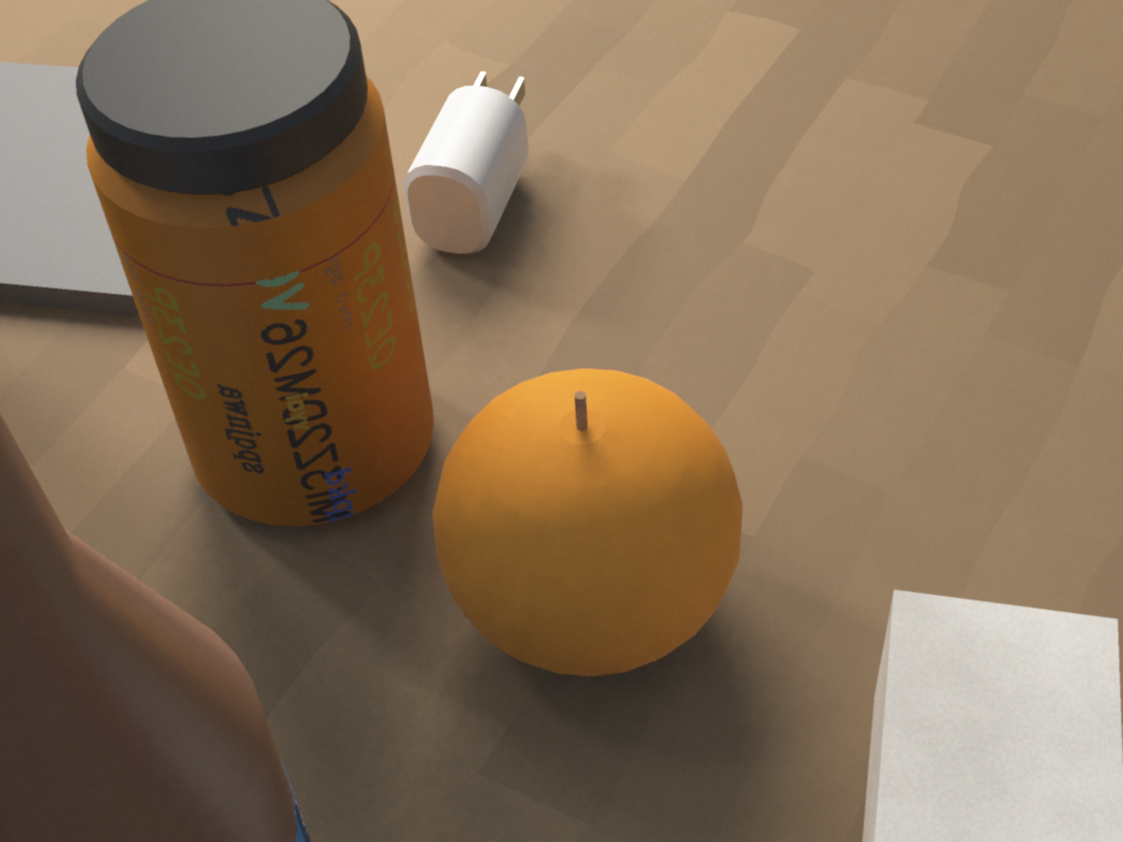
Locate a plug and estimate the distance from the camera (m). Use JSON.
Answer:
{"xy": [467, 167], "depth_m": 0.457}

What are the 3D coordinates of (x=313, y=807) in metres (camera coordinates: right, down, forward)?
(-0.056, 0.088, 0.359)

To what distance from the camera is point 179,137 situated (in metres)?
0.319

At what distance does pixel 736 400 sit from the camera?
43.6 centimetres

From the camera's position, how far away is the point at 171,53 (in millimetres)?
338

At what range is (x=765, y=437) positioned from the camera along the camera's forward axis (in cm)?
42.6

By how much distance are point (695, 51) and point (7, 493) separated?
16.40 inches

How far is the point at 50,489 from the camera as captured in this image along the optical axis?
16.79 inches

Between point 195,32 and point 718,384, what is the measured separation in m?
0.173

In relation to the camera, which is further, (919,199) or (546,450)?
(919,199)

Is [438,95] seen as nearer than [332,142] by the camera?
No

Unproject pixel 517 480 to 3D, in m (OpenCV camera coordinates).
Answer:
(-0.010, 0.013, 0.339)

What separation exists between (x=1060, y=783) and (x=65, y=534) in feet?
0.678

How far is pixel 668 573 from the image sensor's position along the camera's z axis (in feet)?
1.110

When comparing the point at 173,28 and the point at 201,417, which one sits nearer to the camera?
the point at 173,28

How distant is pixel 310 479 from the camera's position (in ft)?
1.289

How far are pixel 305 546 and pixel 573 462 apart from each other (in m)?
0.102

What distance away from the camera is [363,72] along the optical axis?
1.123ft
